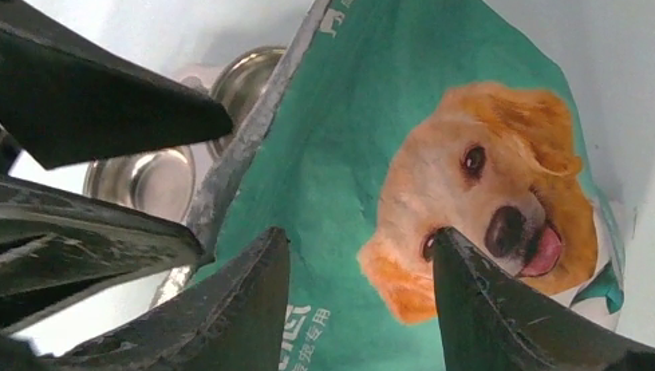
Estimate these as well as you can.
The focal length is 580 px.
Comparing the spot at (513,236) and the spot at (106,118), the more distant object is the spot at (513,236).
The spot at (148,348) has a depth from the camera of seventy-eight millimetres.
From the lens, the spot at (152,52) is about six hundred seventy-one millimetres away.
The spot at (338,137) lies at roughly one hundred ninety-six millimetres from the camera.
The depth at the spot at (473,150) is two hundred twenty-five millimetres.
The distance from the camera to the spot at (458,204) comes out to two hundred twenty-eight millimetres.
Measured in 3D, the distance from the spot at (473,150) to the spot at (148,348) is one hundred seventy-two millimetres.
